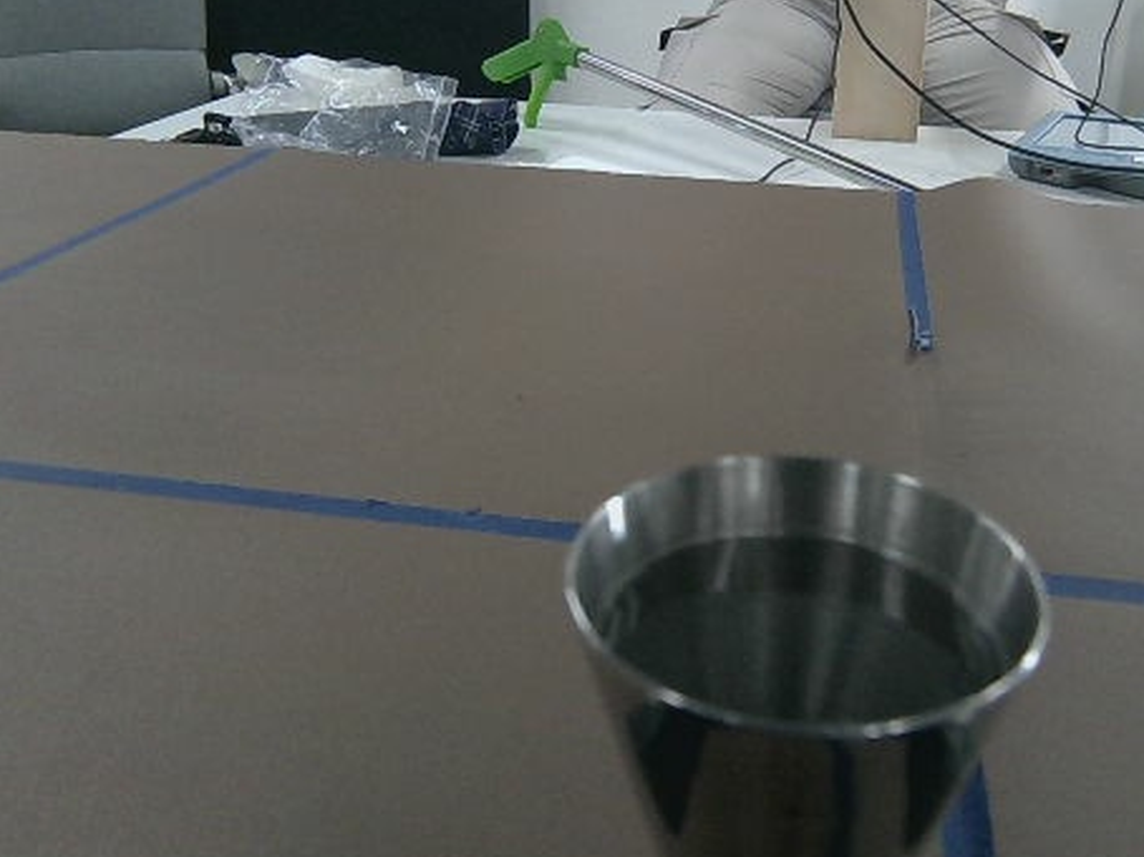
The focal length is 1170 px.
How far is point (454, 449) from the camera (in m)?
0.38
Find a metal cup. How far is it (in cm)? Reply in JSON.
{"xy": [810, 628], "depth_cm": 13.5}
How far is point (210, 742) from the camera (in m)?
0.26
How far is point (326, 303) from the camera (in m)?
0.50
